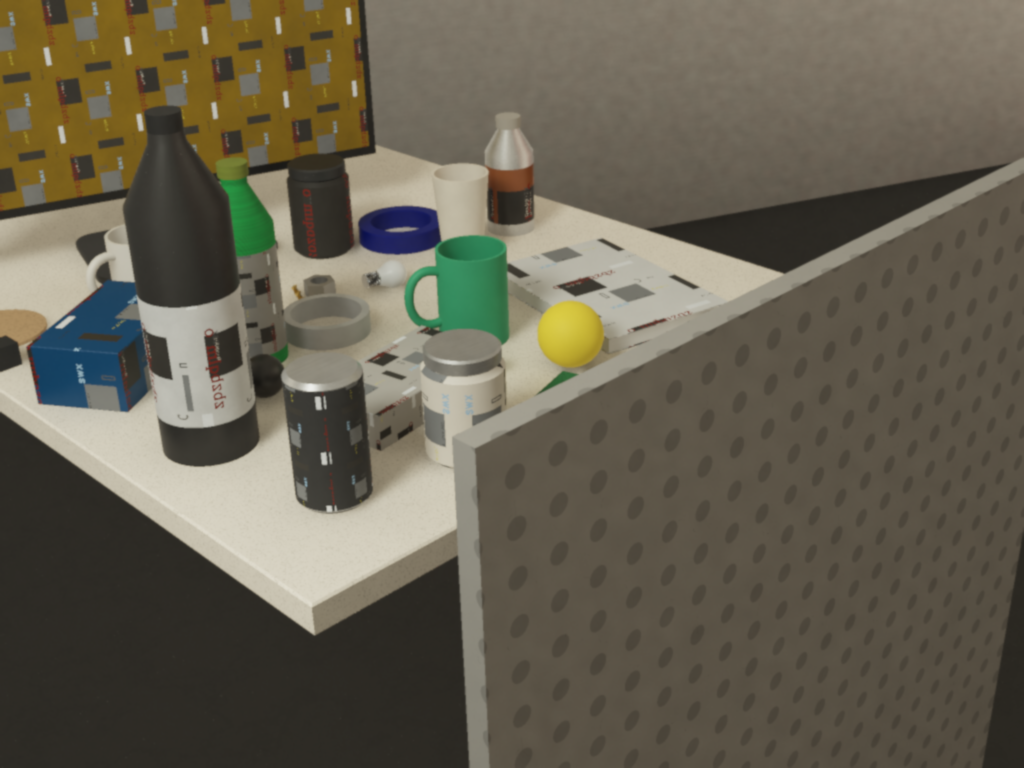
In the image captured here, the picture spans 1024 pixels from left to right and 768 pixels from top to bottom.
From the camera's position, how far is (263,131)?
167.4 cm

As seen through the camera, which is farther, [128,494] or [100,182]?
[100,182]

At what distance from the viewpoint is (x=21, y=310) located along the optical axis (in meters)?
1.521

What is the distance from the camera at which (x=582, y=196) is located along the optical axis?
4.153 metres

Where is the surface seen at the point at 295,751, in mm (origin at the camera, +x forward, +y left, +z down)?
(2235, 355, 602)

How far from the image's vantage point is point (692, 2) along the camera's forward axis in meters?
4.021

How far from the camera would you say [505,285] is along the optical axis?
4.586 feet

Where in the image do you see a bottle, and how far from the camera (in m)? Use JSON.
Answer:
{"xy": [509, 179], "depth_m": 1.659}

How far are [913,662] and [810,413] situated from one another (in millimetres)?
436

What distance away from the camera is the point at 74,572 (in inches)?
106.49

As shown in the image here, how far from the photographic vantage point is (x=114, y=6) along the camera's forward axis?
1534 millimetres

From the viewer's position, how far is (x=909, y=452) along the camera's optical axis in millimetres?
1203

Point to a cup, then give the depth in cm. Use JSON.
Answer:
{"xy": [460, 199], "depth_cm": 157.3}

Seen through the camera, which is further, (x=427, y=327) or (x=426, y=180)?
(x=426, y=180)

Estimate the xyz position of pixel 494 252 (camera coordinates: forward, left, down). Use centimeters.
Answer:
(142.1, 1.8, -13.7)

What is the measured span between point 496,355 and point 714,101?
3209mm

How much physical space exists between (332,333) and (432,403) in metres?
0.275

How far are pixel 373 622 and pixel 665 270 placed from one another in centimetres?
122.7

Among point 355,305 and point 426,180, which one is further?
point 426,180
